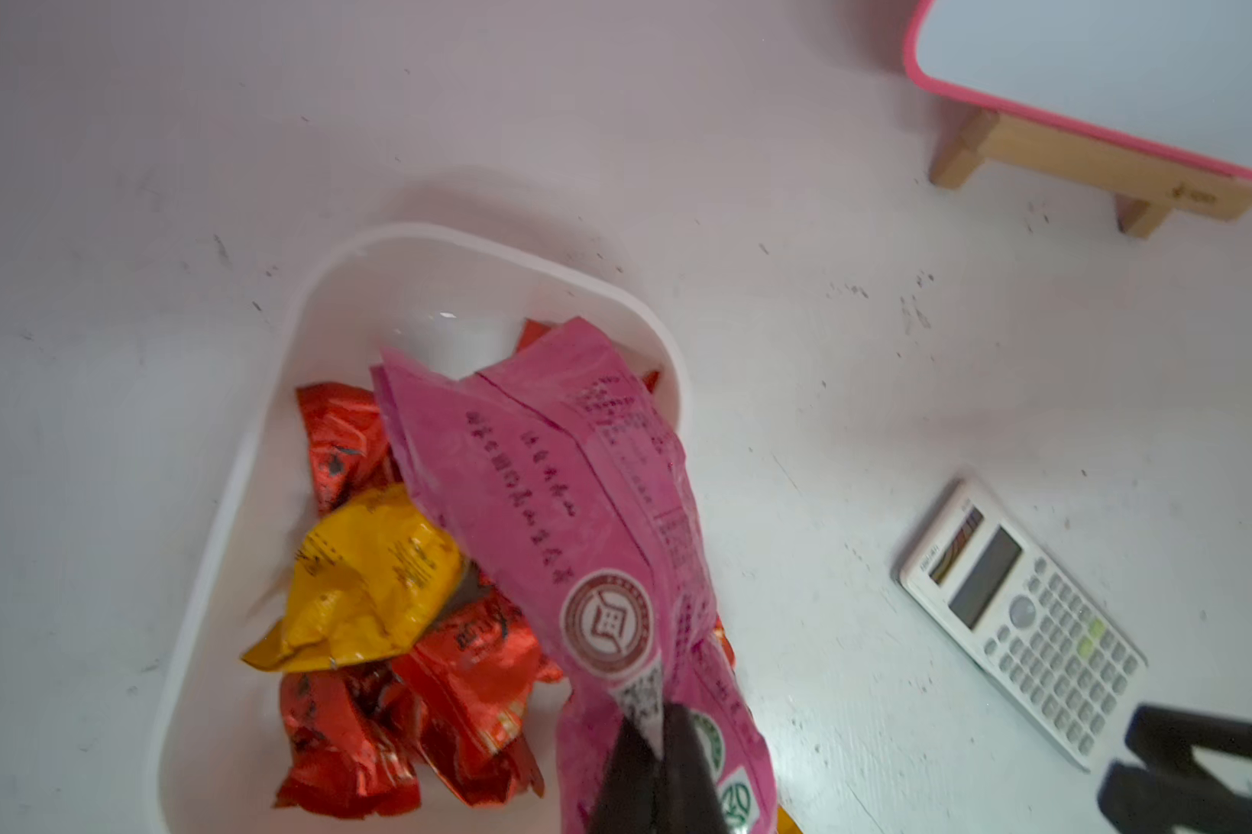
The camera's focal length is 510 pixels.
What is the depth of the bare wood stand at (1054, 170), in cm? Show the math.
Physical span ≈ 18.8 cm
Edge pixels: (942, 142), (1238, 218)
Span in the image = √((1238 − 942)² + (218 − 142)²) = 306 px
Distance = focal length × physical span ÷ span in the image = 510 × 18.8 ÷ 306 = 31.3 cm
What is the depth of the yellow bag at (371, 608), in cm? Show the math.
Physical span ≈ 6.2 cm
Edge pixels: (305, 537), (408, 649)
Span in the image = √((408 − 305)² + (649 − 537)²) = 152 px
Distance = focal length × physical span ÷ span in the image = 510 × 6.2 ÷ 152 = 20.8 cm
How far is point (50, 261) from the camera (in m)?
0.235
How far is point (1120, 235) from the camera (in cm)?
35.9
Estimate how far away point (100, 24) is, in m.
0.246
